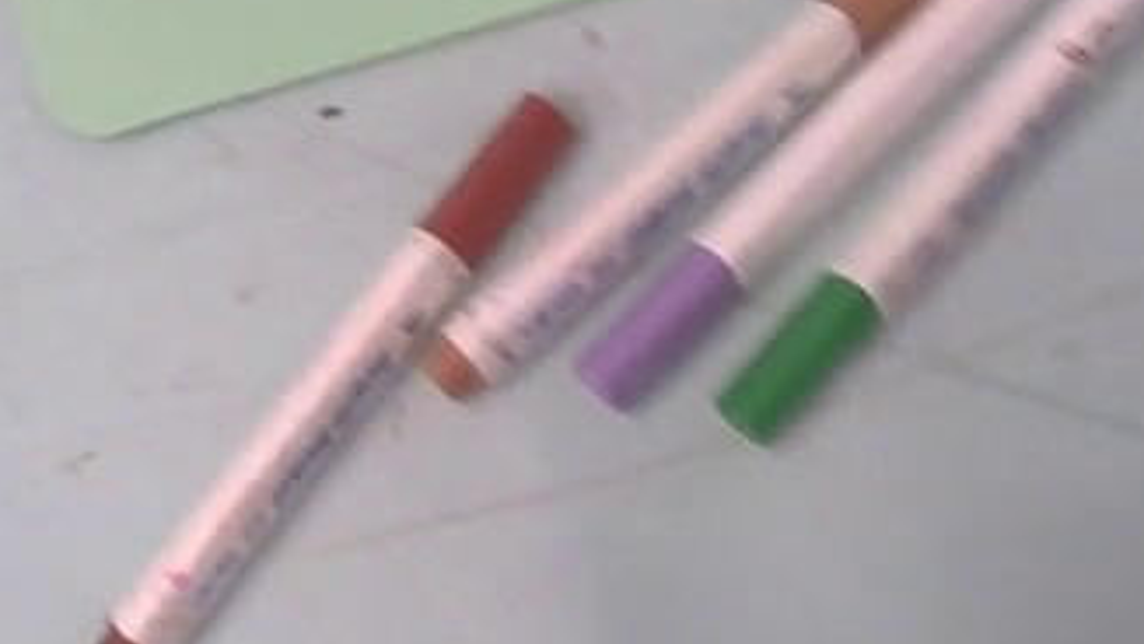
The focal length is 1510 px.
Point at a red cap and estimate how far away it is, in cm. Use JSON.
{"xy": [491, 194], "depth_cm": 26.1}
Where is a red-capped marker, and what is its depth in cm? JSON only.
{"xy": [348, 379], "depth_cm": 26.1}
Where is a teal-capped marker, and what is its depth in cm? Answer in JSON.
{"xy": [946, 201], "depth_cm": 25.7}
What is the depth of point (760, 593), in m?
0.26
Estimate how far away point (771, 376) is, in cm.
25.7
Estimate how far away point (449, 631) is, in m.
0.27
